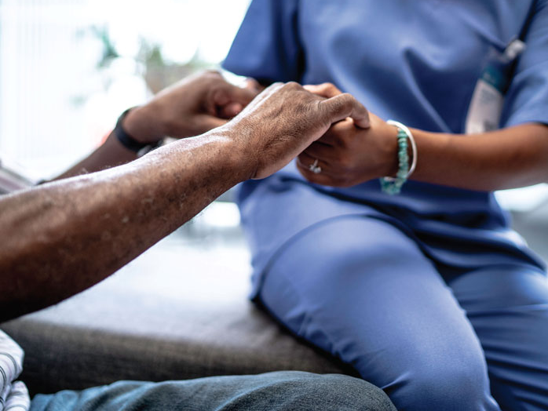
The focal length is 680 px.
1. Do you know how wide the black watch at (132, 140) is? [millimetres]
51 millimetres
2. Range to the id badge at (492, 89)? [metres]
0.861 metres
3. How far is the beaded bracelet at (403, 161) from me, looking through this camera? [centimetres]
74.1 centimetres
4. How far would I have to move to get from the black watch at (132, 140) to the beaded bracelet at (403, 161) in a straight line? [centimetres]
32.6 centimetres
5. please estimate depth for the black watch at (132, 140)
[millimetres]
817 millimetres
